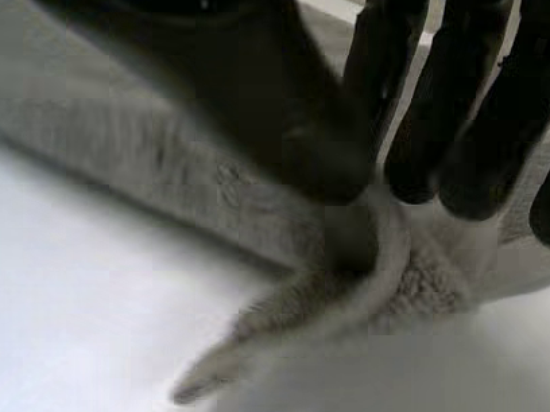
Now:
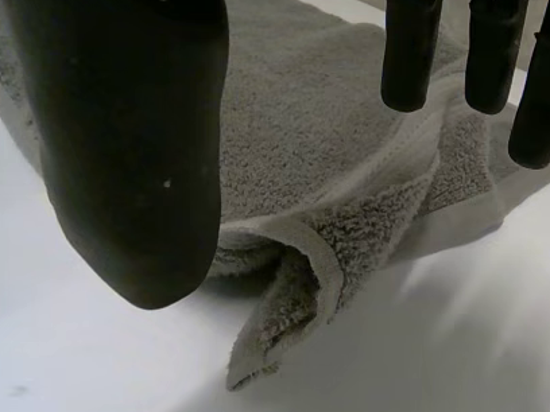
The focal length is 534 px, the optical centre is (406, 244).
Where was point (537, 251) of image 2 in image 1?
out of view
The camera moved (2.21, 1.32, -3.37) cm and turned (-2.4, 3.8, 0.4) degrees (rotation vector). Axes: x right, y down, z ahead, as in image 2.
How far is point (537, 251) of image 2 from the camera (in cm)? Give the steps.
Same point in image 1: out of view, so can't triangulate
Depth by eye: about 36.2 cm
